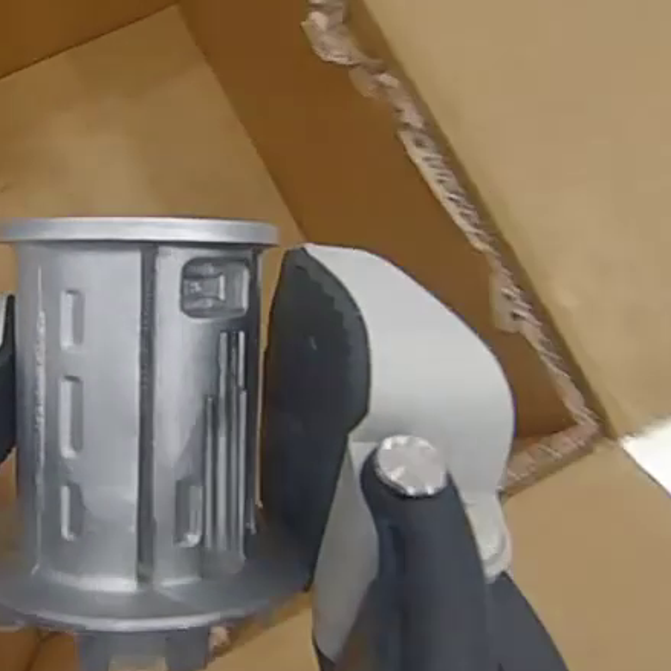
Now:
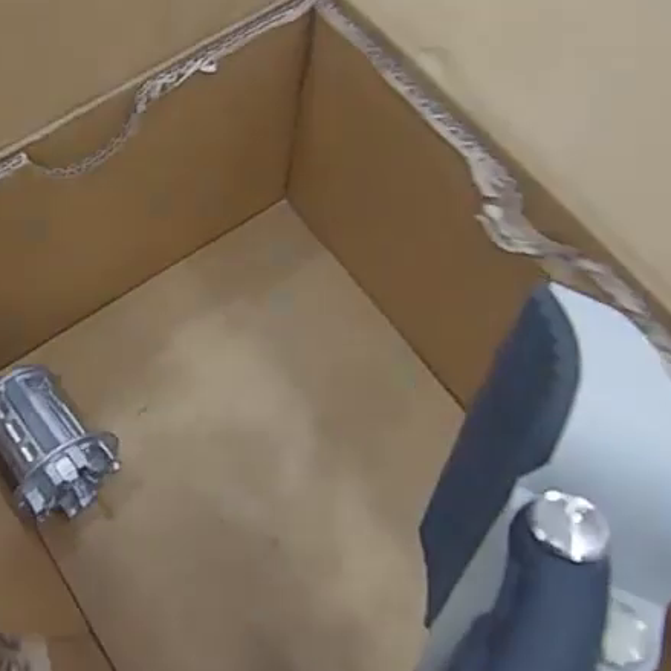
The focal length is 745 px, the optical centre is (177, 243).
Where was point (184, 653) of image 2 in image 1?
hidden
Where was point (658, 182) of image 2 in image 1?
[467, 10]
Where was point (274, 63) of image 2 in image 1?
out of view
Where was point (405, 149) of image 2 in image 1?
out of view
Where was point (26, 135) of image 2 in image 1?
out of view
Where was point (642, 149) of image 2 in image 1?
out of view
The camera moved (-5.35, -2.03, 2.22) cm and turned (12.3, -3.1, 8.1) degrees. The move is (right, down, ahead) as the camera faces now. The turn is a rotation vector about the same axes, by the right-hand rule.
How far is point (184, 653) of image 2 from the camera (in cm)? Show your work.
Same point in image 1: hidden, so can't triangulate
Depth by eye ≈ 33.9 cm
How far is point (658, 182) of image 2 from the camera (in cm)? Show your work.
Same point in image 1: (467, 10)
Lens distortion: too large to triangulate
Depth by eye ≈ 24.3 cm
